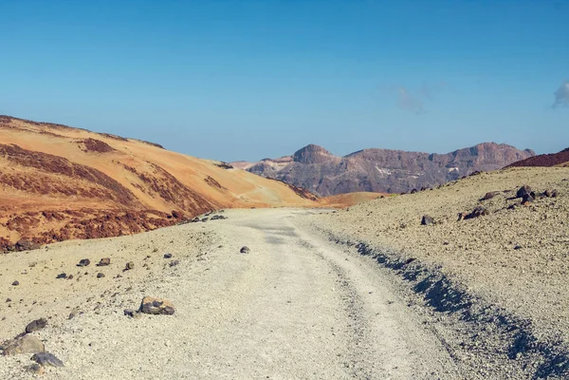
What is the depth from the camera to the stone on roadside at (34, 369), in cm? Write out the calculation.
Edge pixels: (25, 365), (42, 374)
Physical size parallel to the image plane ≈ 30.2 cm
Size in the image = √((42 − 25)² + (374 − 365)²) = 19 px
Focal length ≈ 550 px
Depth = focal length × physical size ÷ size in the image = 550 × 30.2 ÷ 19 = 874.2 cm
